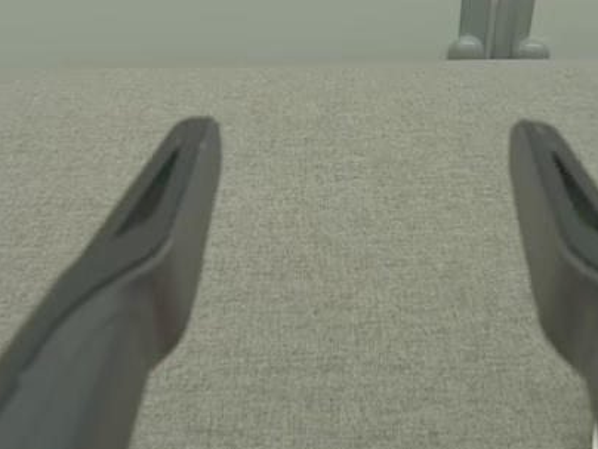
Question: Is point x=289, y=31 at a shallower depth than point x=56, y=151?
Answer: no

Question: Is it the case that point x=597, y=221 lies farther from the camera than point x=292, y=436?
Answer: no

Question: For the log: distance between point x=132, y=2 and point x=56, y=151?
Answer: 40.9 cm

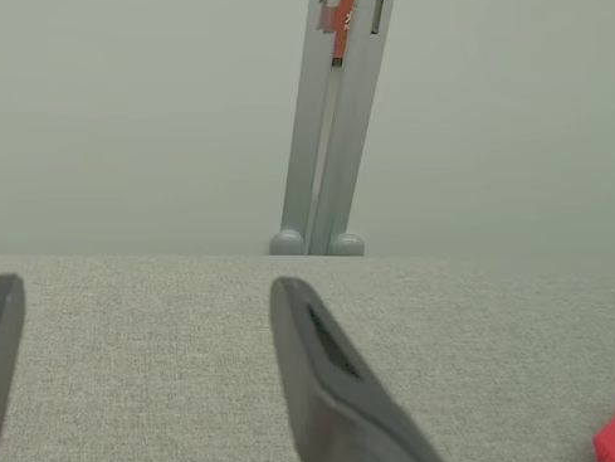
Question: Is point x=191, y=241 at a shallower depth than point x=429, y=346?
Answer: no

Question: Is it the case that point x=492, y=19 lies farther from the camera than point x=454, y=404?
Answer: yes

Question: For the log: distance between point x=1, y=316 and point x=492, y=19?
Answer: 68.7 cm

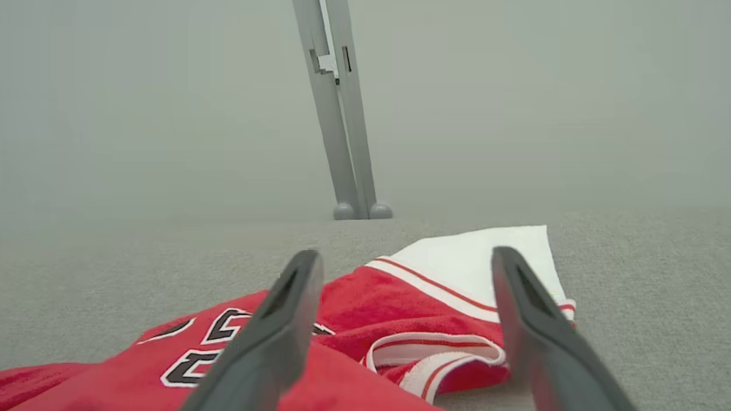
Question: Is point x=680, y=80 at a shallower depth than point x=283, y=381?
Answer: no

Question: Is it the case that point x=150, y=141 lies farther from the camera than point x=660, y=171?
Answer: yes

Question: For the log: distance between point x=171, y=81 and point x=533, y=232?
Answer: 66.2 cm

